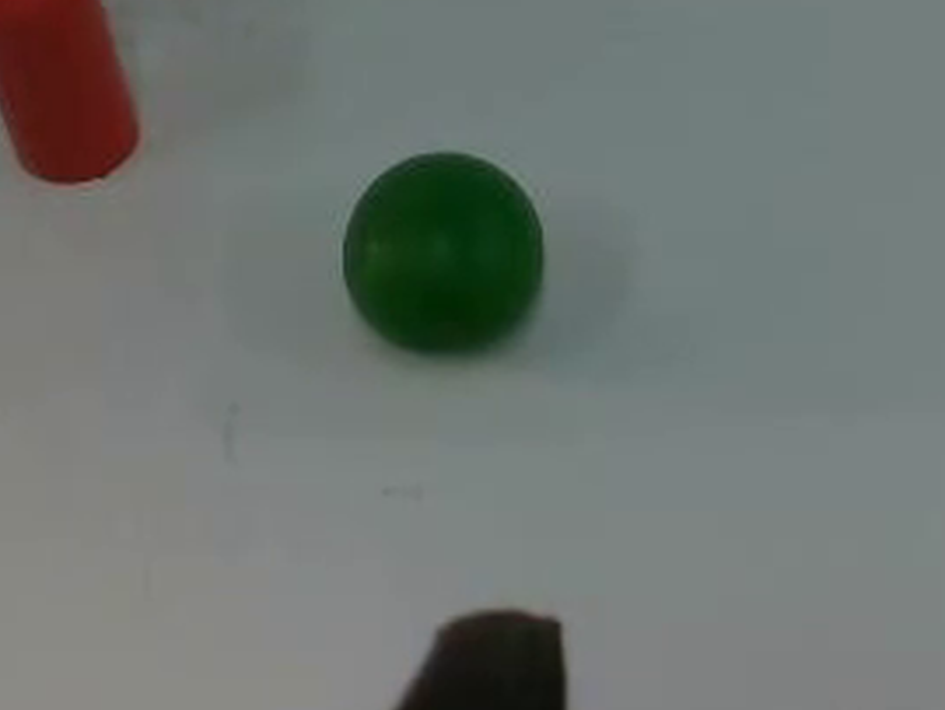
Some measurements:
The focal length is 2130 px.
**Question:** Would you mind estimating how wide the green ball is? Give it in centimetres. Just the number.
**Answer:** 4.2

